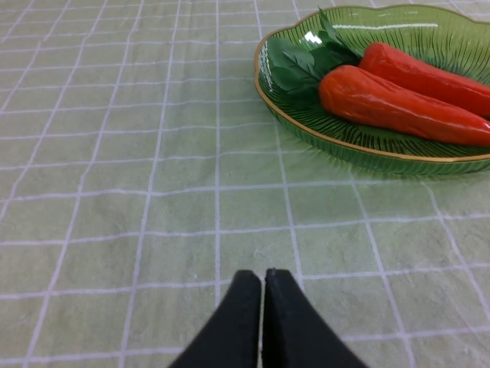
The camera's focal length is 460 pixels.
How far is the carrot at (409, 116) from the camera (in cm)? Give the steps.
True span ≈ 13.1 cm
Opposite edges: (320, 81), (485, 146)
Span in the image = √((485 − 320)² + (146 − 81)²) = 177 px
Distance = focal length × true span / span in the image = 460 × 13.1 / 177 = 34.0 cm
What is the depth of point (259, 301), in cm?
9.8
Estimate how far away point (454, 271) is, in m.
0.27
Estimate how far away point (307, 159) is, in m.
0.34
